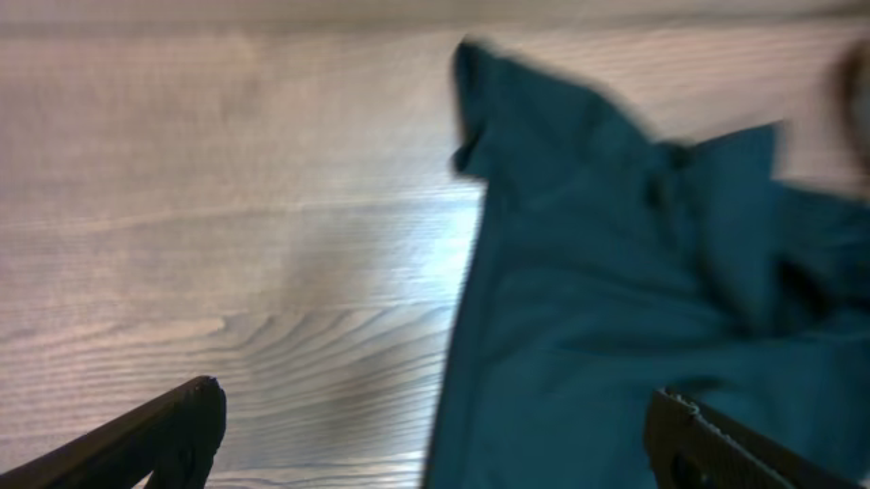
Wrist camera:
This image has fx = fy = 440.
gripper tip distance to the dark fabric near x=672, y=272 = 14 inches
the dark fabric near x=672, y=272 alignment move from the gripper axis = right: 8 inches, then down: 5 inches
